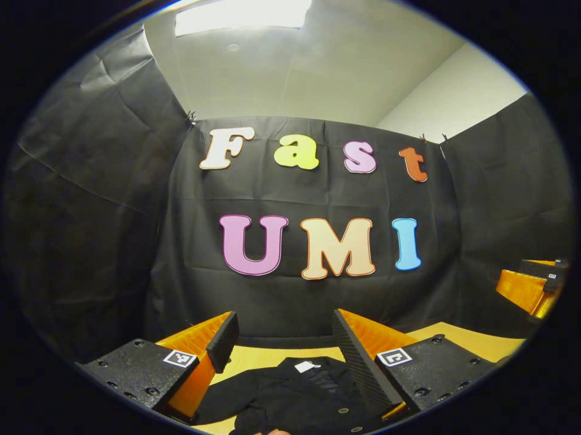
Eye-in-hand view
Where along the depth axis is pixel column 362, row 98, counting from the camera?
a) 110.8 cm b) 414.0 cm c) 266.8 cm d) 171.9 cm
d

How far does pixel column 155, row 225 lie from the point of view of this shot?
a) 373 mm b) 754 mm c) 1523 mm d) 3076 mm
b

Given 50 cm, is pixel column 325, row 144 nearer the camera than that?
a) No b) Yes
a

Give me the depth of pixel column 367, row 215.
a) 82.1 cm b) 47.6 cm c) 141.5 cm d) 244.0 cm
a

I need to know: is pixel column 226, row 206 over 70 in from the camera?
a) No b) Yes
a

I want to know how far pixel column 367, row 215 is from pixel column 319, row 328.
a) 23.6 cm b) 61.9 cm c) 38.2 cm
b

